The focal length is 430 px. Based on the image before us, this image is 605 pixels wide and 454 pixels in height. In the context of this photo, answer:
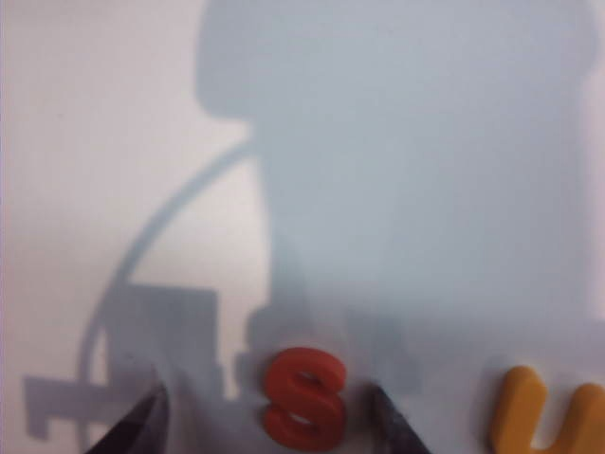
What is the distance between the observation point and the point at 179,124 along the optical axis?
0.099m

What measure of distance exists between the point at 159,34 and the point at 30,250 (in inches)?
2.49

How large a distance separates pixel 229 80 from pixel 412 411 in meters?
0.087

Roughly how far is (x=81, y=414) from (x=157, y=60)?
94 millimetres

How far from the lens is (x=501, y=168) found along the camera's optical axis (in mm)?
89

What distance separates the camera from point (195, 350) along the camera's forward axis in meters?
0.108

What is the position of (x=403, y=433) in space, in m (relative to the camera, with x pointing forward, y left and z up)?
(0.081, -0.019, -0.039)

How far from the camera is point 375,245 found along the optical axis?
96 mm

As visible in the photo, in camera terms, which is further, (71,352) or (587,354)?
(71,352)

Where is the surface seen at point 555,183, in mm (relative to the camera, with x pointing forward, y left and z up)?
(88, -52, 9)

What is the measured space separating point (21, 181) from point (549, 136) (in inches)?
4.79

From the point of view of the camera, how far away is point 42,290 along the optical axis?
0.113 m

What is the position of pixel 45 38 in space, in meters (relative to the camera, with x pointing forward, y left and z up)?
(0.101, 0.060, 0.044)

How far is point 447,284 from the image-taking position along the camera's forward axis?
0.312 ft

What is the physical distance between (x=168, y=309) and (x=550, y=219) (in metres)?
0.089

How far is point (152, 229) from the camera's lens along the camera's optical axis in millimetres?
105

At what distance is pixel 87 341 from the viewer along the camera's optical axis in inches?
4.45

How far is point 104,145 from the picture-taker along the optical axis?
0.103m

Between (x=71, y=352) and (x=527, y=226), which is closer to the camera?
(x=527, y=226)

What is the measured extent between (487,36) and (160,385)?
0.110m

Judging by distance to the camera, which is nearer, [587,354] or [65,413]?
[587,354]
